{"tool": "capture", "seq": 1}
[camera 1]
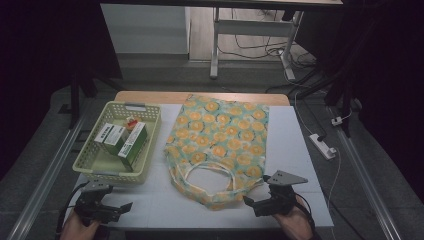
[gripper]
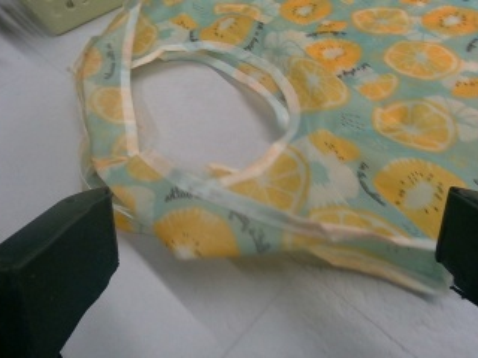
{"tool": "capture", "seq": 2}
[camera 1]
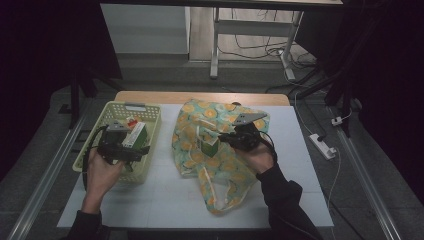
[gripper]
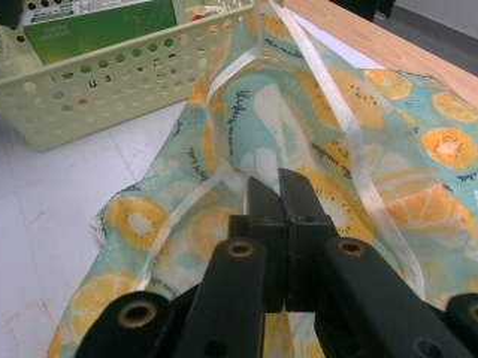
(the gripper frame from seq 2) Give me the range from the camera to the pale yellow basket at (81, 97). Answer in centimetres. 29.2 cm
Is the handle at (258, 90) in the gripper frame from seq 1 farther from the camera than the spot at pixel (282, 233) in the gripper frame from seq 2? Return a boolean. true
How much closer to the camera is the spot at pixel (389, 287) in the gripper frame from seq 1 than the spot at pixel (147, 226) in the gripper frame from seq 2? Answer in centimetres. 7.8 cm
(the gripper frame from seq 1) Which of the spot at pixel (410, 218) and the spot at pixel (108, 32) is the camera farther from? the spot at pixel (108, 32)
